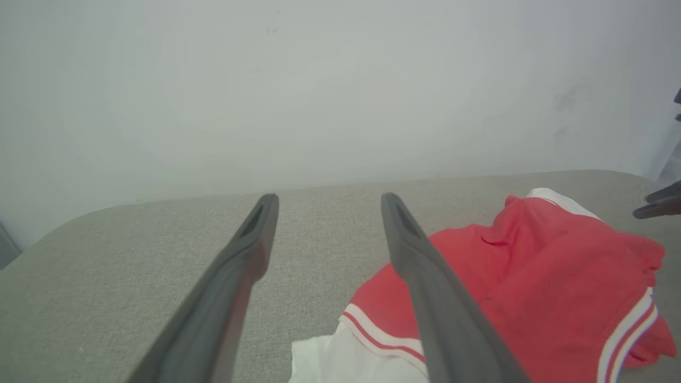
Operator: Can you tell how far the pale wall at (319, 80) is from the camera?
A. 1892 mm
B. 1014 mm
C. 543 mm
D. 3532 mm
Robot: C. 543 mm
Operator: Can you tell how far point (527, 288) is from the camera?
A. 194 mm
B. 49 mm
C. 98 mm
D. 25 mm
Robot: A. 194 mm
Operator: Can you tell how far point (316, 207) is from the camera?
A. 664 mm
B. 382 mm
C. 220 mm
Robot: B. 382 mm
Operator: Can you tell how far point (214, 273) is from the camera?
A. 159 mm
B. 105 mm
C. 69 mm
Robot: C. 69 mm
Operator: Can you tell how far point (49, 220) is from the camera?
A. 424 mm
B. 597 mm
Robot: B. 597 mm
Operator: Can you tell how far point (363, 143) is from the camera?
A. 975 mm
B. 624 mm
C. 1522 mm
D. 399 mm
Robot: B. 624 mm
